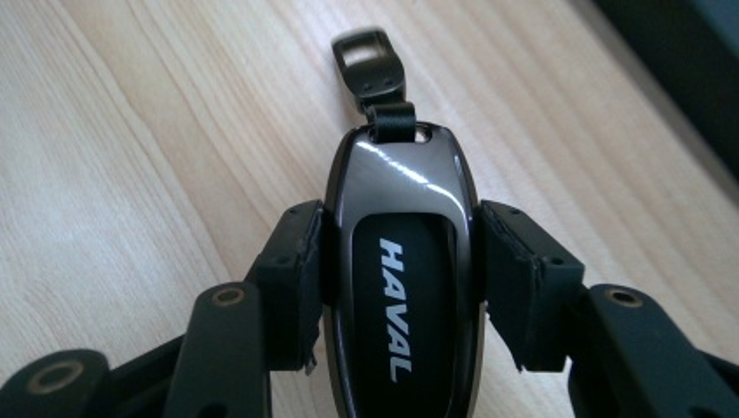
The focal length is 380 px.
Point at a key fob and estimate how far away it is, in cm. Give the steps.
Pixel: (401, 298)
Endpoints: (325, 272), (471, 269)
Size in the image = sqrt((471 - 325)^2 + (272 - 269)^2) = 146 px
Real size ≈ 3.3 cm
Distance from the camera = focal length * real size / size in the image = 380 * 3.3 / 146 = 8.6 cm
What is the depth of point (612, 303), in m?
0.06
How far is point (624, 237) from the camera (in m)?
0.14
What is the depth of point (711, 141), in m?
0.14
